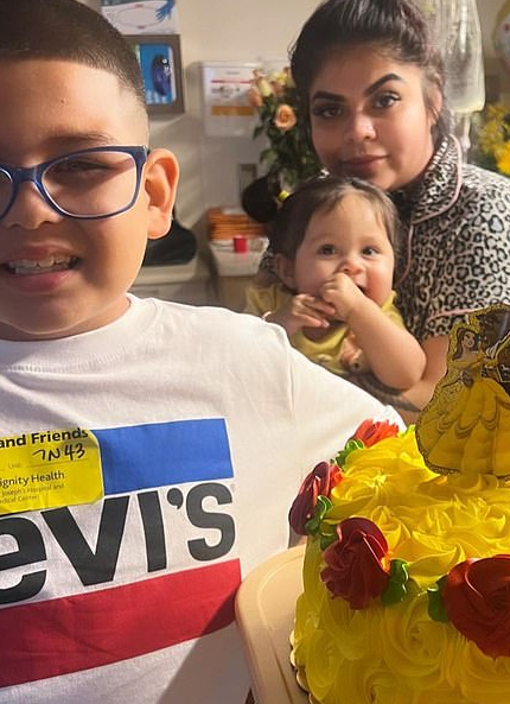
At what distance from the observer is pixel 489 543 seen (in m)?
0.62

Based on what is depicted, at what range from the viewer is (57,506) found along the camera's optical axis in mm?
835

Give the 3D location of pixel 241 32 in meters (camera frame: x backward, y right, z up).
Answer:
(-3.49, -0.06, 1.28)

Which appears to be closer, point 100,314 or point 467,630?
point 467,630

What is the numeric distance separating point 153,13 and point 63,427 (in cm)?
290

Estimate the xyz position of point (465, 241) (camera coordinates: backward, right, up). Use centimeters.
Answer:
(-128, 31, 16)

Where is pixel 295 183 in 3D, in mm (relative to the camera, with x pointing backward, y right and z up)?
(-3228, 151, 622)

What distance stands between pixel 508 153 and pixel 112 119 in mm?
2418

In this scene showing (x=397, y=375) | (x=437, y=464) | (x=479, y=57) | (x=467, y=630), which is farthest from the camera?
(x=479, y=57)

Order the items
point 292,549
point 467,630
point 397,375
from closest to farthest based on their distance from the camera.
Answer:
point 467,630 → point 292,549 → point 397,375

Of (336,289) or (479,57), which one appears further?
(479,57)

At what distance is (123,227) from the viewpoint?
31.9 inches

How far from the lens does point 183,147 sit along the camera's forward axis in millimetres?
3590

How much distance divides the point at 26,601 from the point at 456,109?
1.94 meters

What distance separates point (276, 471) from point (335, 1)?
782 mm

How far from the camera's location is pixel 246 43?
3505mm

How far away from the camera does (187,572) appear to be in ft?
2.85

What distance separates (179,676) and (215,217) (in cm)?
277

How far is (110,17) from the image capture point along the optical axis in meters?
3.39

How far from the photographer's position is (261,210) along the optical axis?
78.4 inches

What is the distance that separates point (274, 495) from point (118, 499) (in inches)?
6.5

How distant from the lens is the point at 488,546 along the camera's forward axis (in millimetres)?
616

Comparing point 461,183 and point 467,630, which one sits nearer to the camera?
point 467,630
